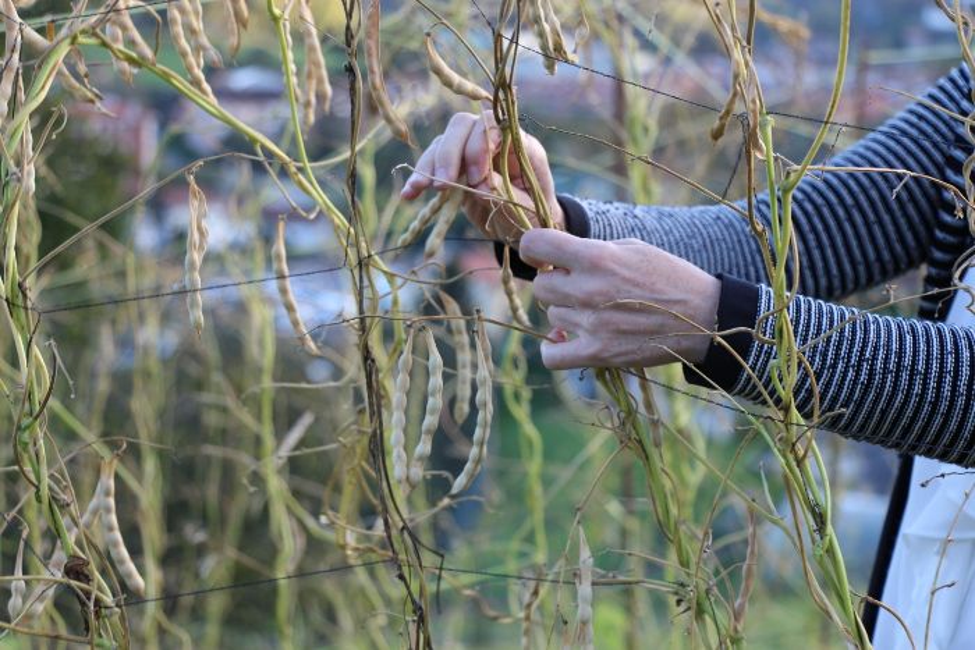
The picture puts the pale bean pod at (482, 412) at a depth of 1.013 m.
Along the camera's viewing axis, the brown dried pod at (287, 291) is 1.111 m out.
The depth at the black and white striped sleeve at (825, 206) is 1.219 m.
